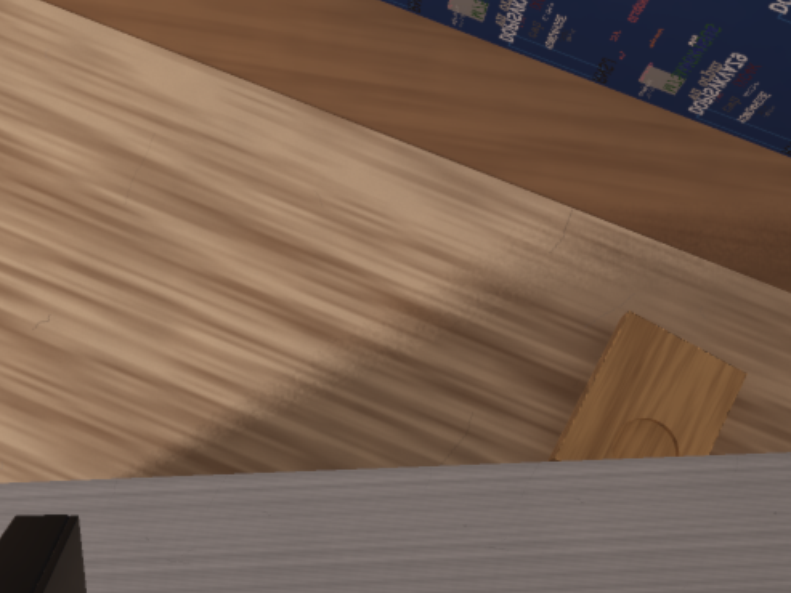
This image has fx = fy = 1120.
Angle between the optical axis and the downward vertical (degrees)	15
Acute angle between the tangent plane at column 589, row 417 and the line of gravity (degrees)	90
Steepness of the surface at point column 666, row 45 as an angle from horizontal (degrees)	90
